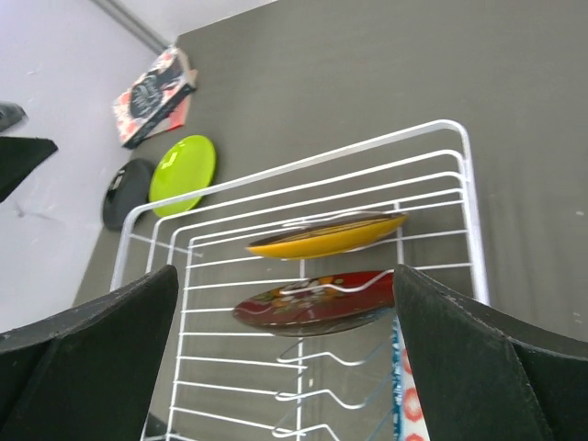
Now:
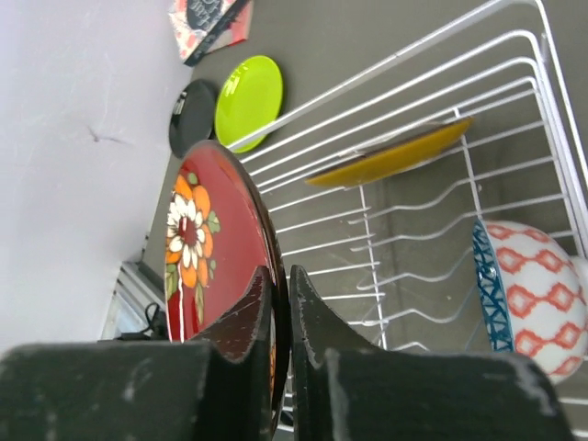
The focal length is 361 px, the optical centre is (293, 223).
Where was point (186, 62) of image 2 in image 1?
[125, 145]
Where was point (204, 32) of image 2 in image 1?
[144, 119]
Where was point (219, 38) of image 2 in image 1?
[158, 125]
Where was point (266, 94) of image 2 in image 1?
[201, 166]
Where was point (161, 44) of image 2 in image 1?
[102, 131]
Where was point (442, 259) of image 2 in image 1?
hidden
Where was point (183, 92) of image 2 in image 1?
[120, 170]
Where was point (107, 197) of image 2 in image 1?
[24, 275]
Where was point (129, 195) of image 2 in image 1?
[50, 274]
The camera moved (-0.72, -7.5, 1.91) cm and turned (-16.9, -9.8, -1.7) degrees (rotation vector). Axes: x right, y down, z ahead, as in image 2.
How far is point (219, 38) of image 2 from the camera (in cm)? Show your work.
Same point in image 1: (158, 125)
Lens distortion: small
Corrected for the turn = (158, 125) rotated by (16.9, 9.8, 1.7) degrees = (217, 2)
Parallax in y = 2 − 38 = -36 px
Pixels from centre = 2 − 223 = -221 px
Depth = (focal length × move down − pixels from centre × move ahead) / parallax = (361 × (-7.5) − (-221) × 1.91) / (-36) = (-2707.5 − (-422.11)) / (-36) = -2285.39 / (-36) = 63.5 cm
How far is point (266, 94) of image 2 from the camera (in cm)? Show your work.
Same point in image 1: (201, 166)
Lens distortion: small
Corrected for the turn = (201, 166) rotated by (16.9, 9.8, 1.7) degrees = (263, 49)
Parallax in y = 49 − 94 = -45 px
Pixels from centre = 49 − 223 = -174 px
Depth = (focal length × move down − pixels from centre × move ahead) / parallax = (361 × (-7.5) − (-174) × 1.91) / (-45) = (-2707.5 − (-332.34)) / (-45) = -2375.16 / (-45) = 52.8 cm
